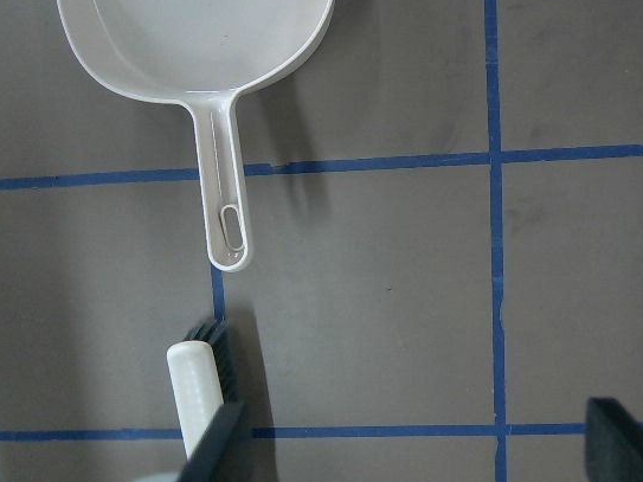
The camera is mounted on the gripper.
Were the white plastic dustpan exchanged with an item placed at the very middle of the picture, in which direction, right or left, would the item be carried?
left
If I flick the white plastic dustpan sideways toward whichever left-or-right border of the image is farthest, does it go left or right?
right
